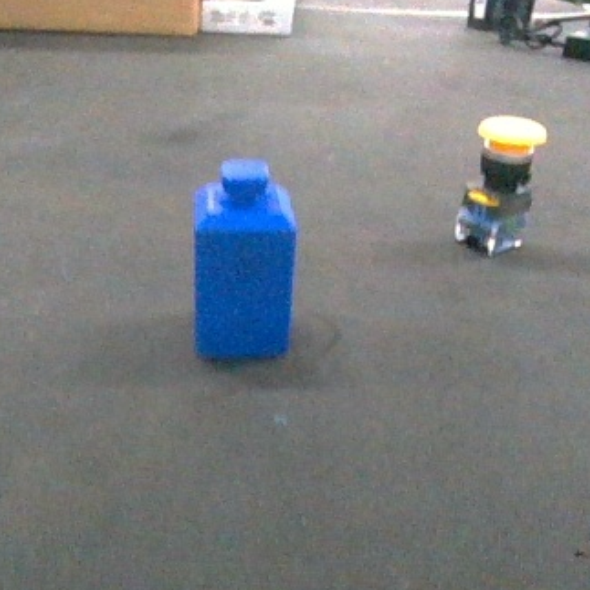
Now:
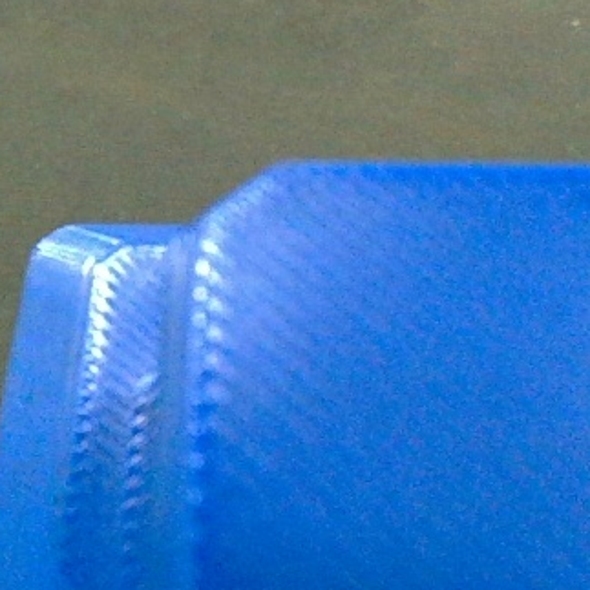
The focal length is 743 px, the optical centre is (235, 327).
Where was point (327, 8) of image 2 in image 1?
[178, 156]
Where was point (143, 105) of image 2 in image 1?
[67, 206]
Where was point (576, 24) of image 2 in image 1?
[330, 158]
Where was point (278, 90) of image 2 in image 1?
[152, 196]
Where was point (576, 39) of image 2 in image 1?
[331, 166]
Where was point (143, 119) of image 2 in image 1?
[69, 213]
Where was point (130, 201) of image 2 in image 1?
[70, 250]
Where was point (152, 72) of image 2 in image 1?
[69, 191]
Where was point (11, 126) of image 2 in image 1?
out of view
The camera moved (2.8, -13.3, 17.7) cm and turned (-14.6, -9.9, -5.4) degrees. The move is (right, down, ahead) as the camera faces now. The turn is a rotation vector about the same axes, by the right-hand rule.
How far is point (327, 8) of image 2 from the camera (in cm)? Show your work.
Same point in image 1: (178, 156)
Lens distortion: small
Corrected for the turn = (178, 156) rotated by (14.6, 9.9, 5.4) degrees = (336, -61)
Shift in y = -61 - 8 = -69 px
Pixels from centre = -61 - 327 = -388 px
Depth = (focal length * move down - pixels from centre * move ahead) / shift = (743 * (-13.3) - (-388) * 17.7) / (-69) = (-9881.9 - (-6867.6)) / (-69) = -3014.3 / (-69) = 43.7 cm
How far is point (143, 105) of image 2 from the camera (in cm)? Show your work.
Same point in image 1: (67, 206)
Lens distortion: small
Corrected for the turn = (67, 206) rotated by (14.6, 9.9, 5.4) degrees = (213, -7)
Shift in y = -7 - 105 = -112 px
Pixels from centre = -7 - 327 = -334 px
Depth = (focal length * move down - pixels from centre * move ahead) / shift = (743 * (-13.3) - (-334) * 17.7) / (-112) = (-9881.9 - (-5911.8)) / (-112) = -3970.1 / (-112) = 35.4 cm
